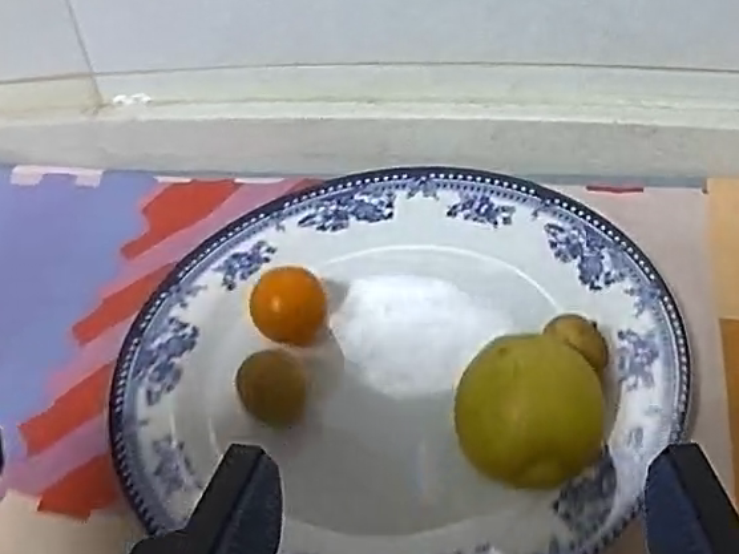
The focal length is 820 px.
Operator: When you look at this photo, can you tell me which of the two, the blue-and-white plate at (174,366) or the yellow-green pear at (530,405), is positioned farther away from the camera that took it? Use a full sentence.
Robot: In terms of distance to the camera, between the blue-and-white plate at (174,366) and the yellow-green pear at (530,405) the larger belongs to the blue-and-white plate.
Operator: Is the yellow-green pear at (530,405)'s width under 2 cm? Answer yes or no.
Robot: no
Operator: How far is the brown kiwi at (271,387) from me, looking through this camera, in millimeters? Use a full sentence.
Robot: From the viewpoint of this photo, the brown kiwi at (271,387) is 285 mm away.
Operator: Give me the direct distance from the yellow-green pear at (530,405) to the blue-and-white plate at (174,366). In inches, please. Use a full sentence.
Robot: The yellow-green pear at (530,405) and the blue-and-white plate at (174,366) sit about 5.9 in from each other.
